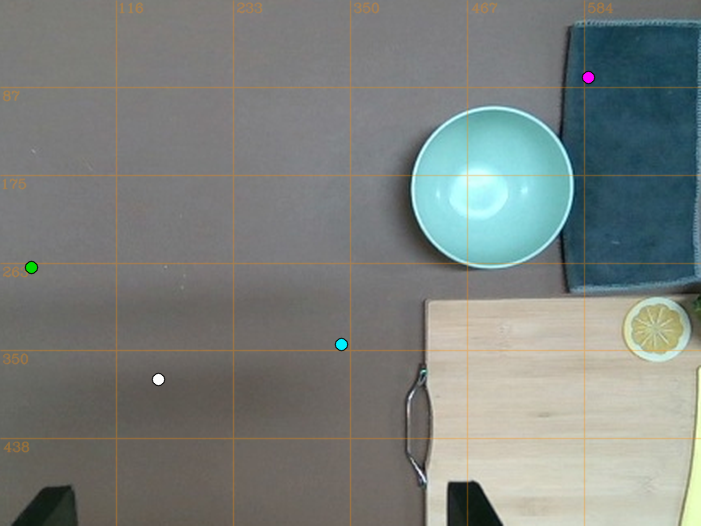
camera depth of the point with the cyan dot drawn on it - 59 cm
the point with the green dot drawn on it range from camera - 57 cm
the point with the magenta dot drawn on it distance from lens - 57 cm
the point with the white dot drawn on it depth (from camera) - 58 cm
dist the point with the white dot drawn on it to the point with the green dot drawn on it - 16 cm
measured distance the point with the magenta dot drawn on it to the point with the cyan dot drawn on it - 33 cm
